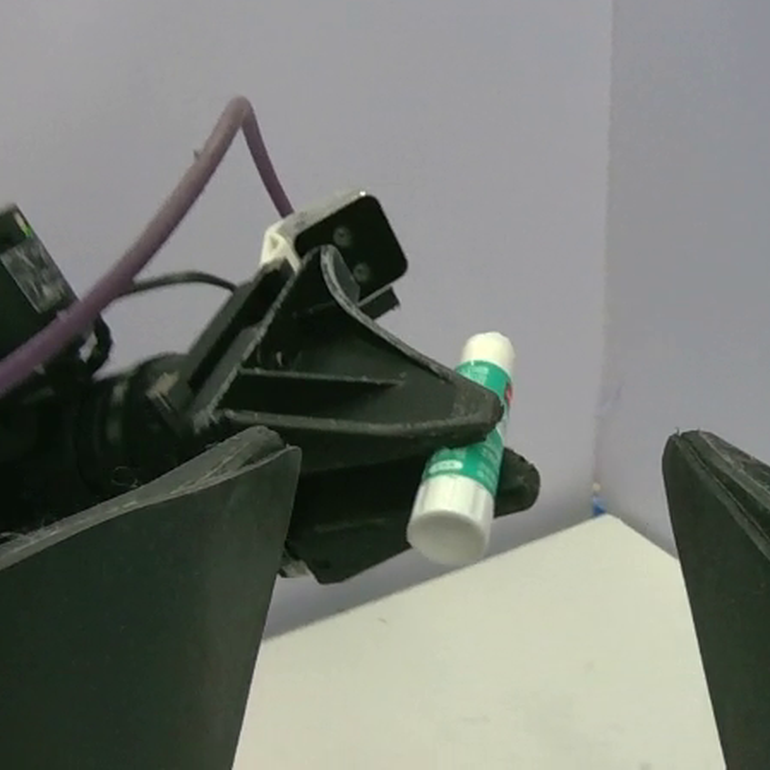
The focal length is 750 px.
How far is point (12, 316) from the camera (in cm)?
24.9
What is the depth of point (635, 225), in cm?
80.5
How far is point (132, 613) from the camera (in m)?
0.086
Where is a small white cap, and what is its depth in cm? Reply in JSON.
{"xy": [450, 529], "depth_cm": 17.5}
